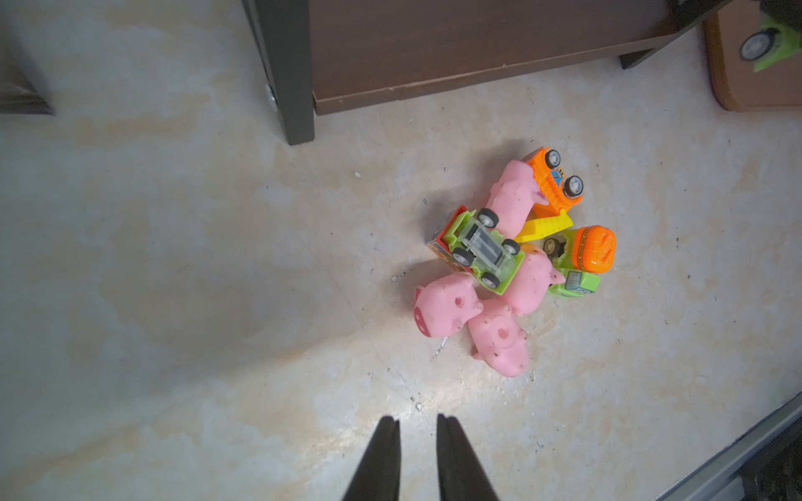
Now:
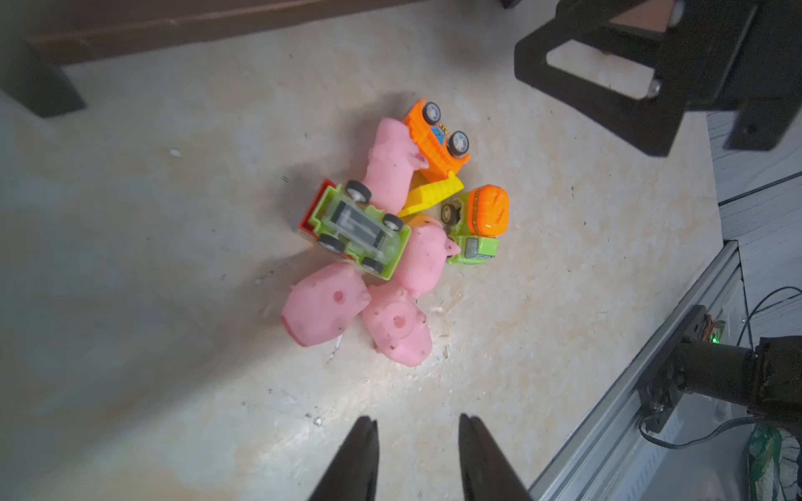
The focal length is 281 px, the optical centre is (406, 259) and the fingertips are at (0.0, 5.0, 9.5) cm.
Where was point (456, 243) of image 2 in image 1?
[561, 273]
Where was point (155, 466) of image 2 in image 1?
[305, 404]
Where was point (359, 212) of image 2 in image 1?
[486, 234]
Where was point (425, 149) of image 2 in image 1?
[542, 188]
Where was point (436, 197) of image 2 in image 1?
[548, 230]
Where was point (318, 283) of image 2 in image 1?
[447, 286]
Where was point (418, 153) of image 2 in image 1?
[539, 192]
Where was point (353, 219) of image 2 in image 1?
[481, 239]
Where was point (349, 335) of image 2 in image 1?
[453, 339]
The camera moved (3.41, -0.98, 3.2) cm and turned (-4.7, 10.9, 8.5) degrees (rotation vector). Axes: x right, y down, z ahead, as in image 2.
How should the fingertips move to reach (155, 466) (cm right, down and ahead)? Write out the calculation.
Same point in image 1: (305, 404)
Lens distortion: small
Without the rotation = (305, 404) rotated by (4.7, -10.9, -8.5) degrees = (268, 404)
Disparity in x = 268 - 155 = 113 px
Pixels from centre = 268 - 406 = -138 px
Depth = (focal length · move right - pixels from centre · move ahead) / disparity = (281 · 3.41 - (-138) · 3.2) / 113 = (958.21 - (-441.6)) / 113 = 1399.81 / 113 = 12.4 cm
Right of the camera ≈ -11.2 cm
Down from the camera ≈ 8.6 cm
Offset = (right, down, depth) - fingertips = (-11.2, 8.6, 12.4) - (0.0, 5.0, 9.5) = (-11.2, 3.6, 2.9) cm
Between the fingers? no
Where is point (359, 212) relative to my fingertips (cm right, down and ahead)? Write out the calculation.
Same point in image 1: (486, 234)
Lens distortion: small
Without the rotation = (486, 234) rotated by (4.7, -10.9, -8.5) degrees = (425, 204)
Disparity in x = 425 - 359 = 66 px
Pixels from centre = 425 - 406 = 19 px
Depth = (focal length · move right - pixels from centre · move ahead) / disparity = (281 · 3.41 - 19 · 3.2) / 66 = (958.21 - 60.8) / 66 = 897.41 / 66 = 13.6 cm
Right of the camera ≈ -2.3 cm
Down from the camera ≈ -2.1 cm
Offset = (right, down, depth) - fingertips = (-2.3, -2.1, 13.6) - (0.0, 5.0, 9.5) = (-2.3, -7.1, 4.1) cm
Between the fingers? no
